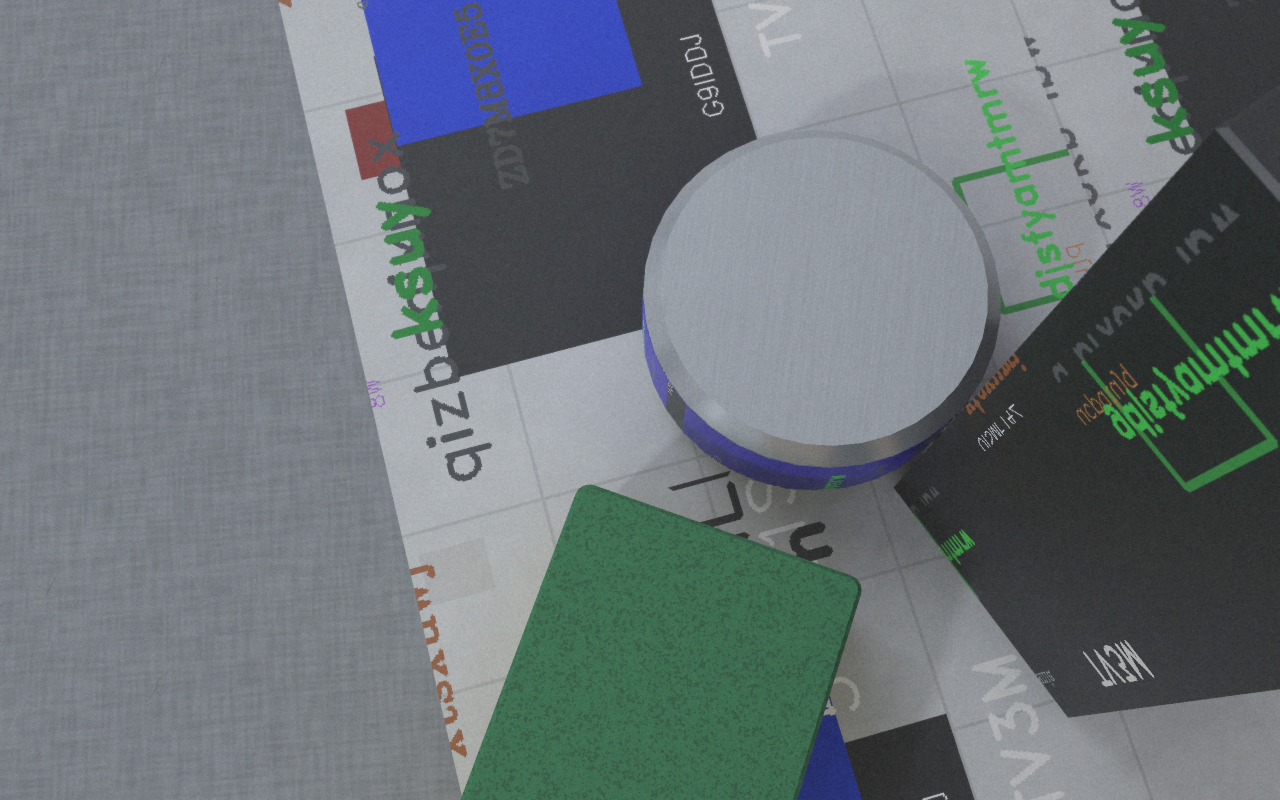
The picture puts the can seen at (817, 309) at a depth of 31.4 cm.
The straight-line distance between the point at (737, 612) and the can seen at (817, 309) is 7.4 cm.
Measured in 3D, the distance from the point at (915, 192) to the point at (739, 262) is 4.6 cm.
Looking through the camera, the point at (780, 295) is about 31.5 cm away.
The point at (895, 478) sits 33.9 cm from the camera.
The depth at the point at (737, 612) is 29.2 cm.
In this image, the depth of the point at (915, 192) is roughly 32.2 cm.
